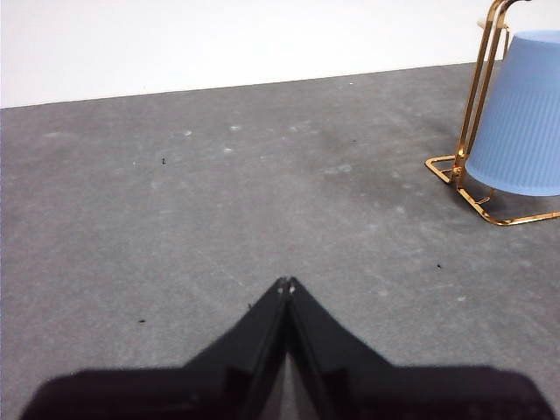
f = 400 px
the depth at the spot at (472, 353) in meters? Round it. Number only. 0.25
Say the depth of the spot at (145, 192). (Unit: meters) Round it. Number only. 0.42
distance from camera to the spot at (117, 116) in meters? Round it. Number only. 0.61
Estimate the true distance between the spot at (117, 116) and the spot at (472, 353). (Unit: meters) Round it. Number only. 0.57
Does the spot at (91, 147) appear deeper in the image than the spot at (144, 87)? No
